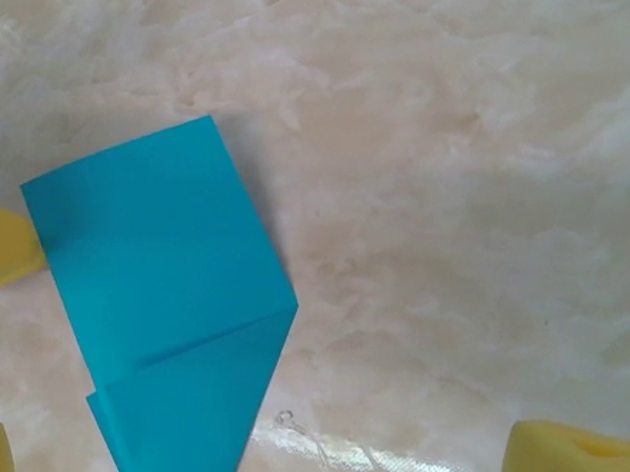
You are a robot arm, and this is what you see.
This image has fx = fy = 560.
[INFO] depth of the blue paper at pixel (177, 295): 243 mm.
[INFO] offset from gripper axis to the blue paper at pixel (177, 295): Left: 34 mm and down: 56 mm.
